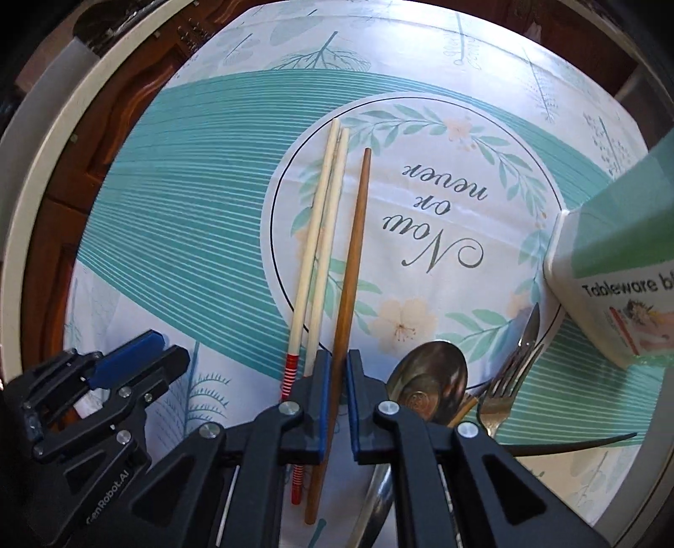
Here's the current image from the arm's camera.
Query: Is the camera more than 9 centimetres away from the spot at pixel x=284, y=376? Yes or no?
Result: yes
Query: Tell me how far into the scene the spot at pixel x=303, y=122 sits, measured from the camera. In cm, please. Roughly is fine.
Result: 15 centimetres
Query: Quick one: depth of the spot at pixel x=216, y=361 in cm? Roughly is fine.
Result: 14 centimetres
Query: depth from camera for the spot at pixel x=252, y=352
In cm, please. Roughly is fine.
Result: 14 centimetres
